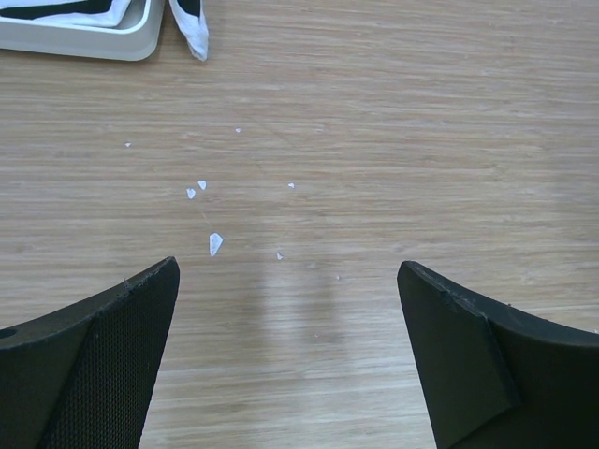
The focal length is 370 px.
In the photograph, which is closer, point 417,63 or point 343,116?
point 343,116

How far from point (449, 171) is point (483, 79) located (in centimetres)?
10.1

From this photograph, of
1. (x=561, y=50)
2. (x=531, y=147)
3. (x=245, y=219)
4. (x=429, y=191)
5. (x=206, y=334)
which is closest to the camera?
(x=206, y=334)

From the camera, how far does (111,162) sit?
263 mm

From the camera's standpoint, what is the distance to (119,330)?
0.324 feet

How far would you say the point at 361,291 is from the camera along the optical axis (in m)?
0.265

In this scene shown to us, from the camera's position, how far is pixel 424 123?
0.306 meters

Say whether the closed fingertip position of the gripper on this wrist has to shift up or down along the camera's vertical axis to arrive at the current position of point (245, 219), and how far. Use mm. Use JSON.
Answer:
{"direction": "up", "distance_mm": 23}

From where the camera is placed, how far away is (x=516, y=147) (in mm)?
312

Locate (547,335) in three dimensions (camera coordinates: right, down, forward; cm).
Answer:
(5.0, 2.2, 7.4)

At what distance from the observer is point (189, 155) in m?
0.272

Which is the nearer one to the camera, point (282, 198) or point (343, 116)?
point (282, 198)

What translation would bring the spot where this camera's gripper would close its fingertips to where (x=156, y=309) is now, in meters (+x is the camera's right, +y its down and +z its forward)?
(-0.046, 0.010, -0.024)

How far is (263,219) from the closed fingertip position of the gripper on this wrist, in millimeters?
123

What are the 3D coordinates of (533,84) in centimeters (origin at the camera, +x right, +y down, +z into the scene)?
(21.3, -13.0, 33.1)

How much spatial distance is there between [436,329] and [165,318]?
0.309 feet

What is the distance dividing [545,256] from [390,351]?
151 mm

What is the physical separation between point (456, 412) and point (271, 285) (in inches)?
6.67

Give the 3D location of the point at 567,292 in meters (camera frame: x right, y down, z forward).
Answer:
(0.210, 0.052, 0.286)

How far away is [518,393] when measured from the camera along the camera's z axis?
7.3 centimetres

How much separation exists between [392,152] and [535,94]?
15.5cm

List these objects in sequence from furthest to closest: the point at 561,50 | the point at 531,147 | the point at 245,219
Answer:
1. the point at 561,50
2. the point at 531,147
3. the point at 245,219

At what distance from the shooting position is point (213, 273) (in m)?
0.254

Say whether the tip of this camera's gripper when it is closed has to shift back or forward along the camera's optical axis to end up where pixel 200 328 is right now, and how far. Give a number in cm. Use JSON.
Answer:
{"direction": "forward", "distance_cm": 9.5}

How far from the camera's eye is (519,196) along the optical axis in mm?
301

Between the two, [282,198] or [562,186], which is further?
[562,186]

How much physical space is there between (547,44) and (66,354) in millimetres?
440
